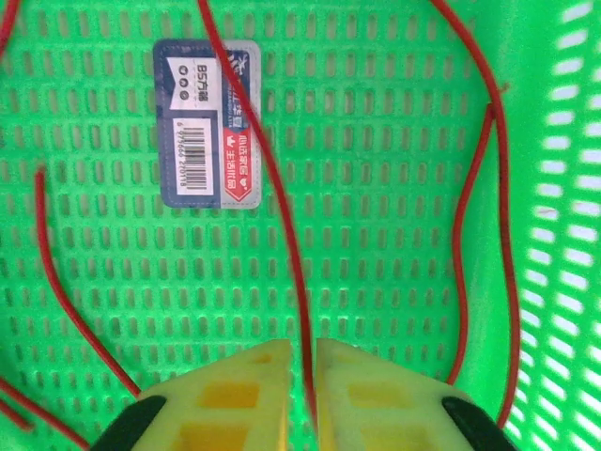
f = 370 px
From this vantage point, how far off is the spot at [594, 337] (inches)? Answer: I'd say 4 inches.
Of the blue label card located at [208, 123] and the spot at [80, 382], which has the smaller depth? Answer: Going with the blue label card located at [208, 123].
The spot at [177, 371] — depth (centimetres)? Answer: 14 centimetres, roughly.
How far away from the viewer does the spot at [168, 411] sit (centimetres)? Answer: 6 centimetres or so.
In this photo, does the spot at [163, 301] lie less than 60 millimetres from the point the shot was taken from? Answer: no
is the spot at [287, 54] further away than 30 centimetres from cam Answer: no
